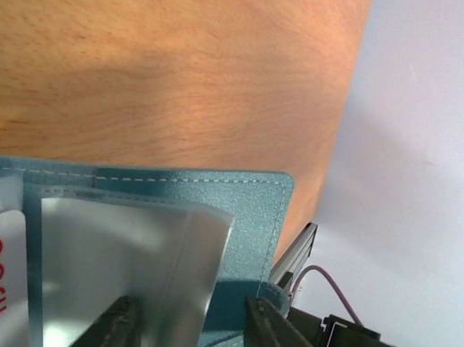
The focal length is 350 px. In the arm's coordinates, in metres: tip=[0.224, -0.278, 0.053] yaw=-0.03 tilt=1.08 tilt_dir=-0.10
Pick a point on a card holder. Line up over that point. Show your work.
Card holder: pixel (256, 197)
Where the gripper would land: (71, 262)
Offset right in the picture ≈ 0.025 m
Offset up in the picture ≈ 0.027 m
Picture right, in the arm's axes = (cos(yaw), sin(yaw)) = (cos(-0.03), sin(-0.03)) = (1.000, -0.030)
Picture up, in the arm's axes = (-sin(yaw), cos(yaw)) = (0.030, 1.000)
Move = offset right * picture right + offset up * picture up = 0.025 * (1.000, -0.030) + 0.027 * (0.030, 1.000) = (0.026, 0.026) m
Goal = tip + move = (0.224, -0.278) + (0.026, 0.026) = (0.250, -0.252) m
Distance to move = sqrt(0.026^2 + 0.026^2) = 0.037 m
Lined up before the move (within 0.02 m)? 0.037 >= 0.02, so no
